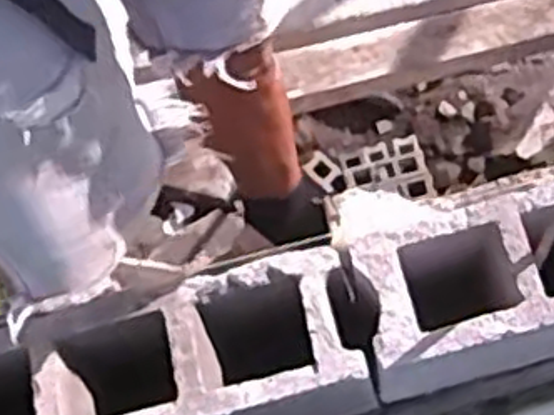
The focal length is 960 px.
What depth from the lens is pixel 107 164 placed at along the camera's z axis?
721 mm

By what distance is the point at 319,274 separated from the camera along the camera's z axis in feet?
2.843

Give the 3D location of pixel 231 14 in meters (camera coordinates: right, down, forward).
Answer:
(-0.038, -0.171, 0.847)

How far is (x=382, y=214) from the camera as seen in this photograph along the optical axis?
1330 millimetres

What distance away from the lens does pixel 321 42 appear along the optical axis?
1389 millimetres

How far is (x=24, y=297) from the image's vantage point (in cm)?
77.5

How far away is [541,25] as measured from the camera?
4.451ft

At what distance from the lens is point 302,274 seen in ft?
2.838

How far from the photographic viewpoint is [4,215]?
701mm

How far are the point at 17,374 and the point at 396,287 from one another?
35.1 cm

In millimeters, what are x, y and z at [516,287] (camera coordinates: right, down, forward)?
(218, 73, 851)

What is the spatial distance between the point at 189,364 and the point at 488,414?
1.842 feet

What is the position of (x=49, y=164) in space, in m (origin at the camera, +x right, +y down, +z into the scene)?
(-0.153, -0.031, 0.684)

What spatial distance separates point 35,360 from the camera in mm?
872

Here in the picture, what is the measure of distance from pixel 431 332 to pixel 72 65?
0.390 metres

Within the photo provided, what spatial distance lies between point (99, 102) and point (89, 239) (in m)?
0.128
